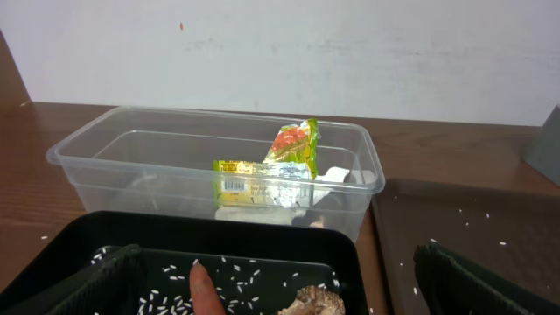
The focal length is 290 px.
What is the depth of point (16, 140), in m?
0.475
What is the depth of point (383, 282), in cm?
27.6
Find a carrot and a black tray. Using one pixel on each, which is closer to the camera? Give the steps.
Carrot: at (211, 300), depth: about 23.0 cm
Black tray: at (289, 249), depth: about 28.4 cm
Comparison: 23.0 < 28.4
Answer: carrot
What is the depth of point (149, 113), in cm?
36.3
